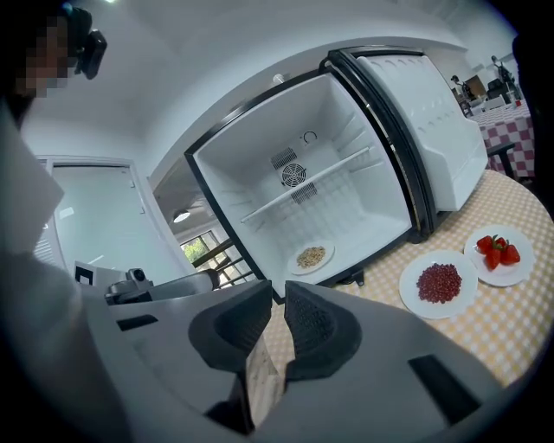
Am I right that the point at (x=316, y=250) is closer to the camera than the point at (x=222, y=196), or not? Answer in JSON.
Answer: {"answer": false}
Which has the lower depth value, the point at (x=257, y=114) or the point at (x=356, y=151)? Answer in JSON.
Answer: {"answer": "point at (x=257, y=114)"}
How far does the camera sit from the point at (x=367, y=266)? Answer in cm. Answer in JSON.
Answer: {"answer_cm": 30.5}
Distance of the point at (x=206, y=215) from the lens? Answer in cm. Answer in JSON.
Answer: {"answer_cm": 369.6}
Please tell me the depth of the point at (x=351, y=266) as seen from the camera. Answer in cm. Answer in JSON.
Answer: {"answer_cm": 27.9}
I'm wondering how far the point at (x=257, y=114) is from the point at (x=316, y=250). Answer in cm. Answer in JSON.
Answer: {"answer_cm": 39.2}
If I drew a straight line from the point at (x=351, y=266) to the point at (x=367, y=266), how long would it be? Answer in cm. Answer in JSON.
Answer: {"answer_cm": 7.3}
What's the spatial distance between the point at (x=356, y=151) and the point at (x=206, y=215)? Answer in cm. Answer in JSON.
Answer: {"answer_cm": 415.1}
